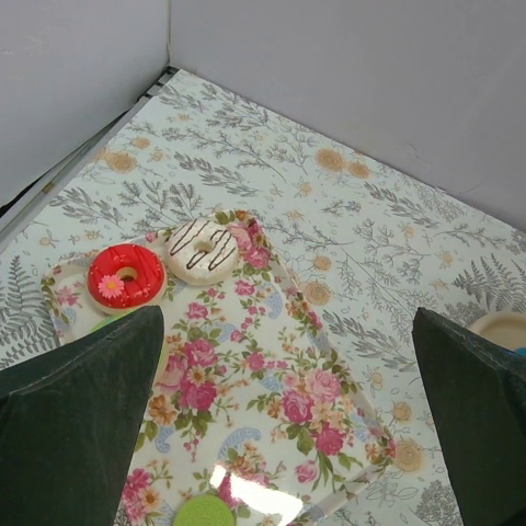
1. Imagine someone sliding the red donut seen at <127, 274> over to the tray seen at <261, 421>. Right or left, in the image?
right
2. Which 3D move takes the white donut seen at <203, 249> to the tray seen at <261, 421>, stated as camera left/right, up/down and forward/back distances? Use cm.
right: 6.0 / down: 15.0 / back: 5.0
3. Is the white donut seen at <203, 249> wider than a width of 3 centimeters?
Yes.
